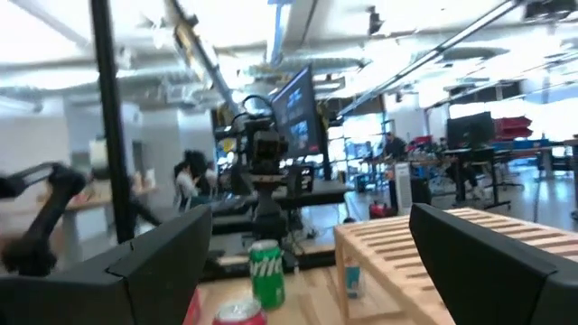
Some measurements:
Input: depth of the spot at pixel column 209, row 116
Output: 5305 mm
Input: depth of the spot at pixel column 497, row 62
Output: 5225 mm
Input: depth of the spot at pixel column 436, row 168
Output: 4981 mm
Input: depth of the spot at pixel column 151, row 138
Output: 4967 mm
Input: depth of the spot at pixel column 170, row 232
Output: 80 mm
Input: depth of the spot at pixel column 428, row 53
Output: 4659 mm
